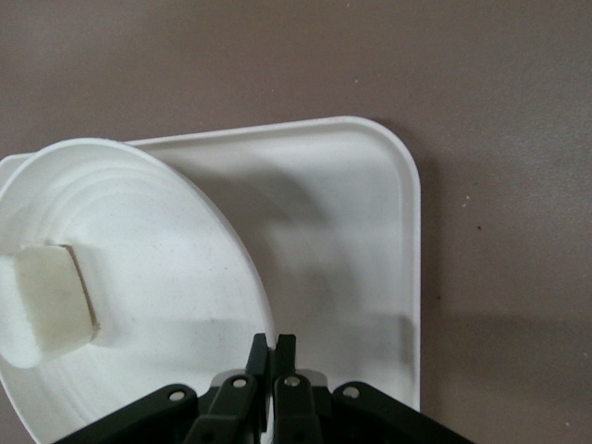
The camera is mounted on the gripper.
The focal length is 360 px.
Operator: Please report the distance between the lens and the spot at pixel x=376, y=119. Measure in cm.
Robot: 16.5
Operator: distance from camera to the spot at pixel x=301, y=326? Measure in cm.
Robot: 18.9
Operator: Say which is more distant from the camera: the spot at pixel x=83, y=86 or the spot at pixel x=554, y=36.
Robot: spot at pixel x=83, y=86
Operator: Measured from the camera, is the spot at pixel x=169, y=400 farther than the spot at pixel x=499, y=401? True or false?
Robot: False
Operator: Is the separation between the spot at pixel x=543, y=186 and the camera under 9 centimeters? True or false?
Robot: False
